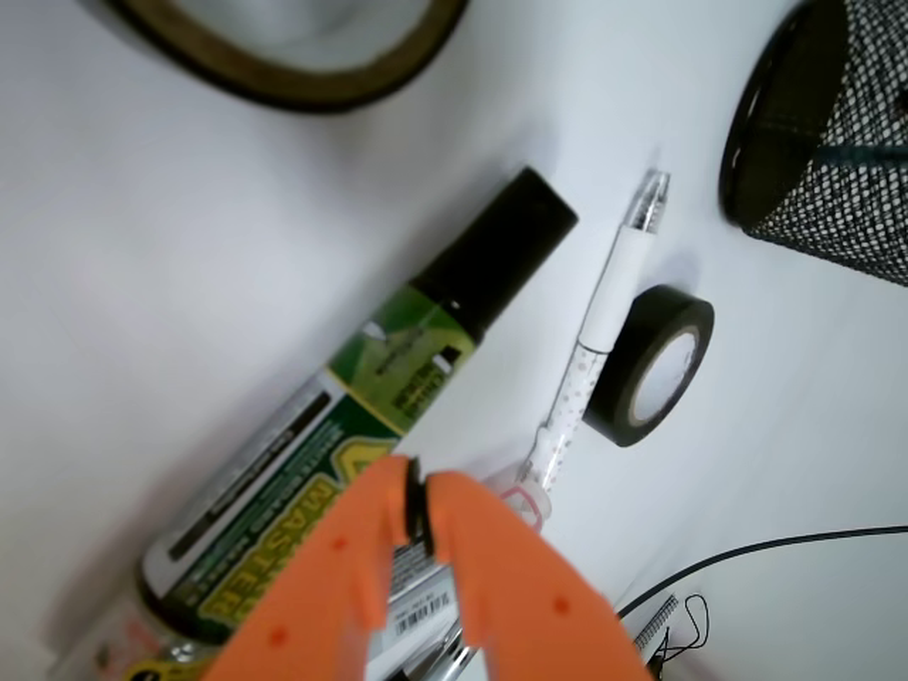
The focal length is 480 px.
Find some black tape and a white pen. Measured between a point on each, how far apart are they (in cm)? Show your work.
Black tape: at (670, 319), depth ~ 16.2 cm
White pen: at (616, 290), depth ~ 14.2 cm
Offset across the image ~ 2.5 cm
Depth offset = 16.2 - 14.2 = 2.0 cm
Straight-line distance = sqrt(offset across the image**2 + depth offset**2) = sqrt(2.5**2 + 2.0**2) = 3.2 cm
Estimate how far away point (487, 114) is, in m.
0.09
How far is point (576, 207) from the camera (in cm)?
12.4
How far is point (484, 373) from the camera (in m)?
0.13
